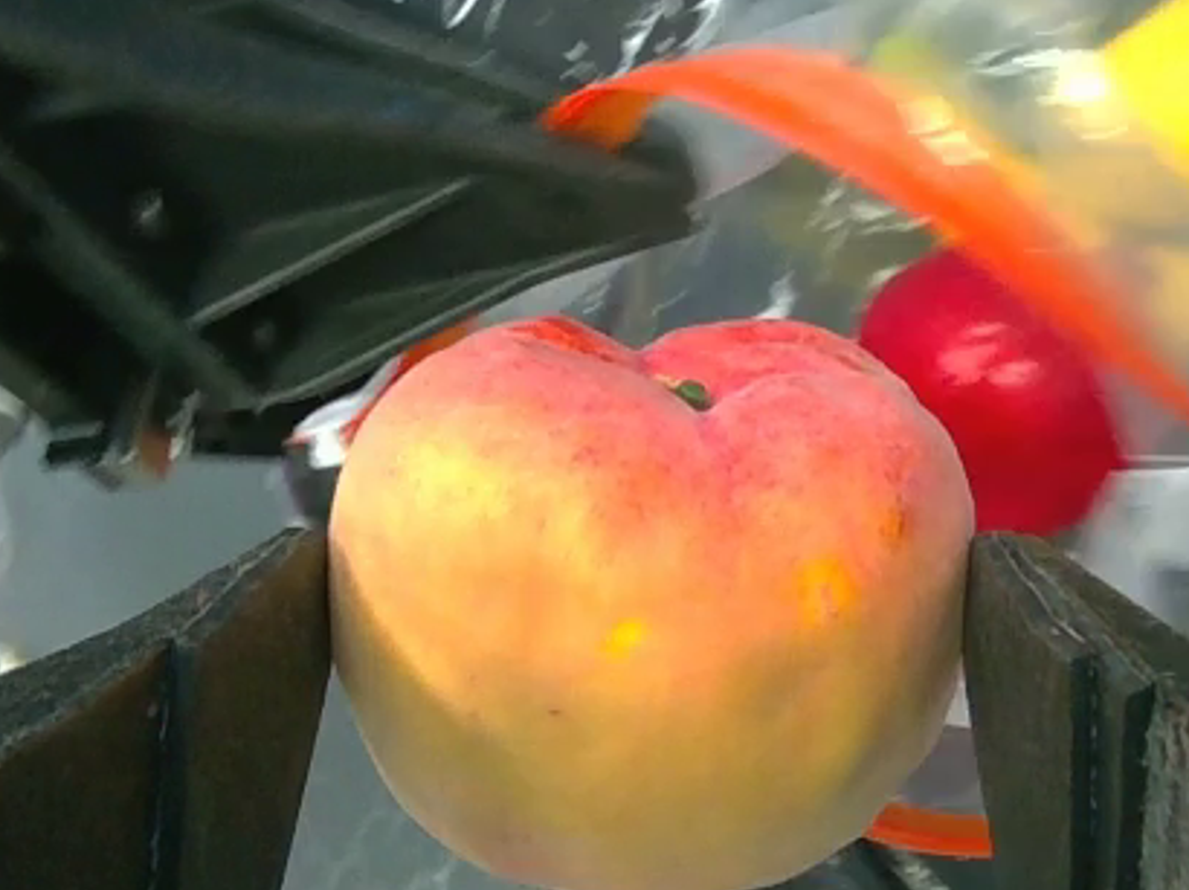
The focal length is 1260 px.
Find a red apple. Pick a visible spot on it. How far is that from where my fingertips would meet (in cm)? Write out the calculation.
Where the fingertips would meet: at (653, 555), depth ~ 14.9 cm
Red apple: at (999, 375), depth ~ 27.2 cm
Forward = object depth - fingertip depth = 27.2 - 14.9 = 12.3 cm
Right of the fingertips ~ 6.8 cm
Down from the fingertips ~ -2.5 cm
Straight-line distance = sqrt(forward**2 + right**2 + down**2) = sqrt(12.3**2 + 6.8**2 + (-2.5)**2) = 14.3 cm
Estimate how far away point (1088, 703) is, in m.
0.10
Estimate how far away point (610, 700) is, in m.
0.12
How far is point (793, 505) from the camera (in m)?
0.12
